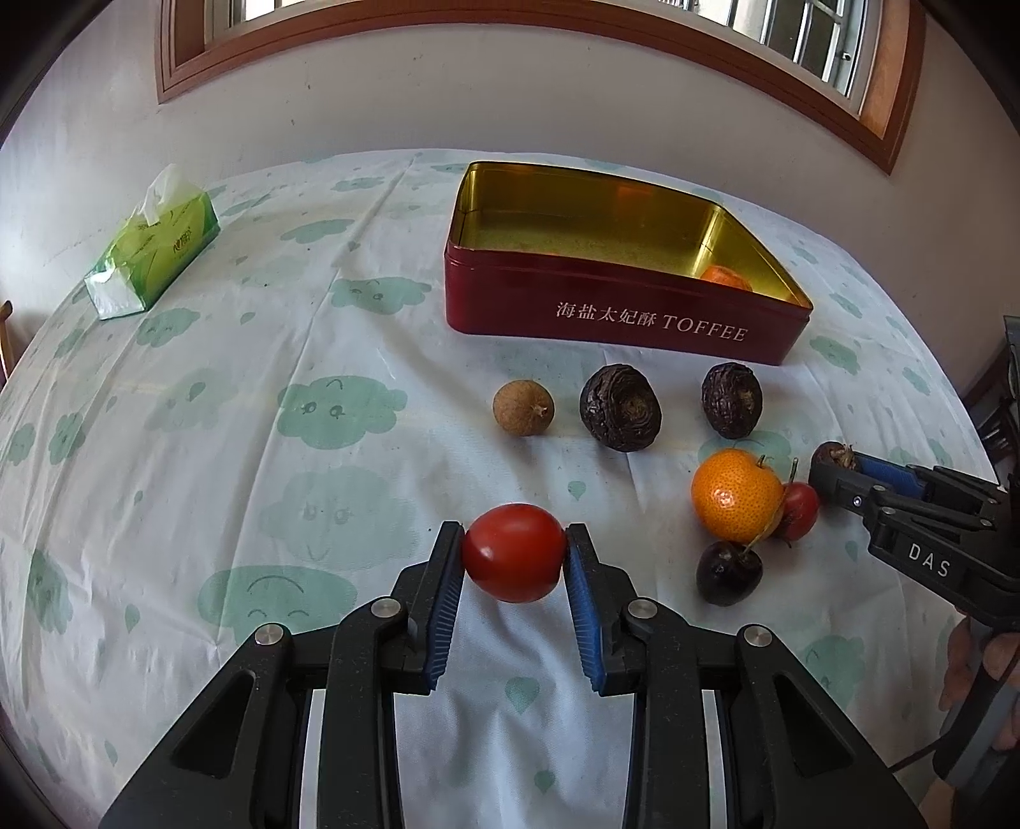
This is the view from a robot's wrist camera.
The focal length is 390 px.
Tell me the distance between the camera and the cloud-print tablecloth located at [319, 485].
about 14.9 centimeters

Given the red toffee tin and the red tomato, return the one farther from the camera.
the red toffee tin

Check whether the width of the red tomato is under 5 centimeters. (yes/no)
yes

Does a 4 centimeters opening suffice to grasp the brown longan across its width? (yes/no)
yes

